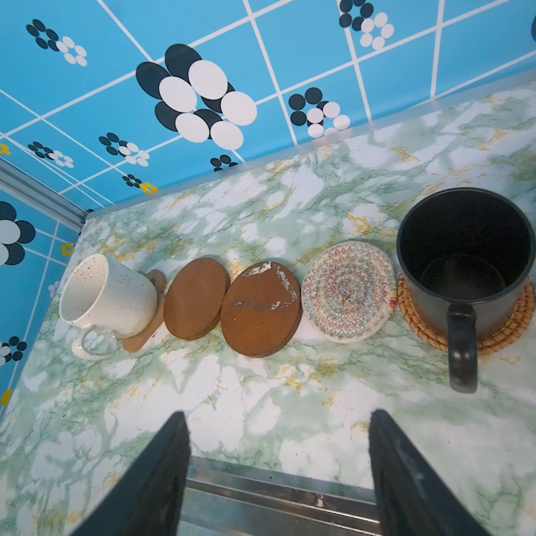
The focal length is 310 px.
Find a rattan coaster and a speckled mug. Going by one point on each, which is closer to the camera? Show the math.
Rattan coaster: at (508, 332), depth ≈ 25.5 cm
Speckled mug: at (107, 294), depth ≈ 38.5 cm
Depths: 25.5 < 38.5
Closer: rattan coaster
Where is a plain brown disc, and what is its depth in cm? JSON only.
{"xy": [194, 299], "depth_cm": 42.5}
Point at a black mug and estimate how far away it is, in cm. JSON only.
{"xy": [465, 258], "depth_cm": 28.5}
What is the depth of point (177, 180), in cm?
62.8
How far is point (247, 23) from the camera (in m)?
0.375
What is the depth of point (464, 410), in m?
0.250
